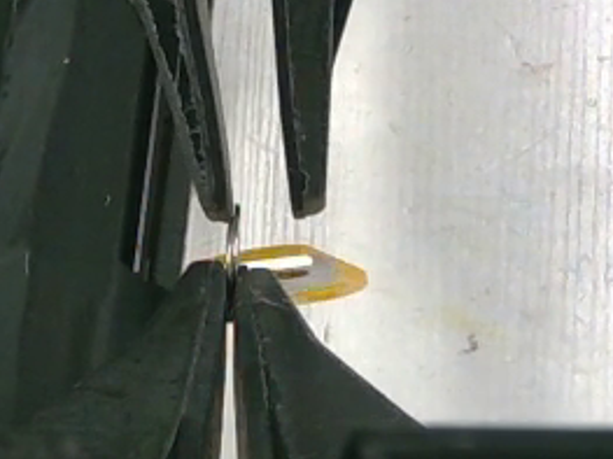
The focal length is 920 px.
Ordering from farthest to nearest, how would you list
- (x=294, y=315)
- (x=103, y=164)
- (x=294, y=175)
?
1. (x=103, y=164)
2. (x=294, y=175)
3. (x=294, y=315)

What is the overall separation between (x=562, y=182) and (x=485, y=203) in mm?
27

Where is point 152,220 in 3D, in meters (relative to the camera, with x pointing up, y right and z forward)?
(0.004, -0.060, 0.355)

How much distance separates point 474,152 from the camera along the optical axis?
0.335 meters

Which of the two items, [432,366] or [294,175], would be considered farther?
[432,366]

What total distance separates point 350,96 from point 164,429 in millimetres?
275

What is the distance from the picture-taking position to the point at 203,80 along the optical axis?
0.147 m

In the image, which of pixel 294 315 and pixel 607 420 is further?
pixel 607 420

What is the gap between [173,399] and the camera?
9.0 centimetres

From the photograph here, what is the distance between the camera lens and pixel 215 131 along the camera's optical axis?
5.97 inches

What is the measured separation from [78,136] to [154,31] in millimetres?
232

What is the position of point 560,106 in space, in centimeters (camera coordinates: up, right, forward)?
(4.4, 9.0, 33.2)

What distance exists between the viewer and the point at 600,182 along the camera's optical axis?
325 millimetres

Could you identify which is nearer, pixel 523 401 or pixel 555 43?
pixel 523 401

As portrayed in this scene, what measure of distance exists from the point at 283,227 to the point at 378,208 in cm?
3.6

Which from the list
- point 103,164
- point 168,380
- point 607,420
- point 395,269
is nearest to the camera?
point 168,380

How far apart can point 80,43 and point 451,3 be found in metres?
0.150

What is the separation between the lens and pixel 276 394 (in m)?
0.093

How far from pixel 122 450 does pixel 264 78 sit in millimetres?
290

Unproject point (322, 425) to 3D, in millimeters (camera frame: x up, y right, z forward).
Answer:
(-18, 1, 85)

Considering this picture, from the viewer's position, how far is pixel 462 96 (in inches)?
13.36

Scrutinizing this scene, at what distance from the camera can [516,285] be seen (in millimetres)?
323

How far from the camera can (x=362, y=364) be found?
0.327 meters
